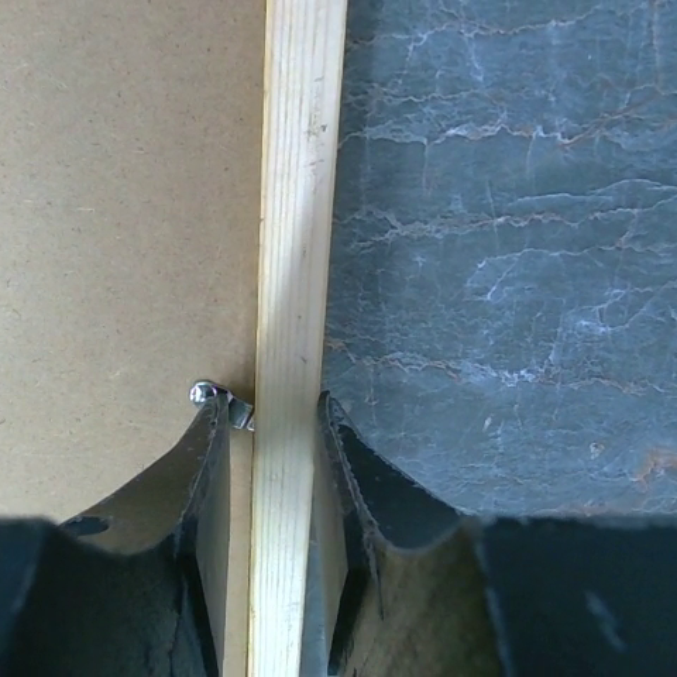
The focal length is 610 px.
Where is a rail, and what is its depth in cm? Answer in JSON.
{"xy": [296, 185], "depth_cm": 12.4}
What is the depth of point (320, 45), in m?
0.117
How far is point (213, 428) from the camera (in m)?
0.116
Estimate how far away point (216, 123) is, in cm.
12.9
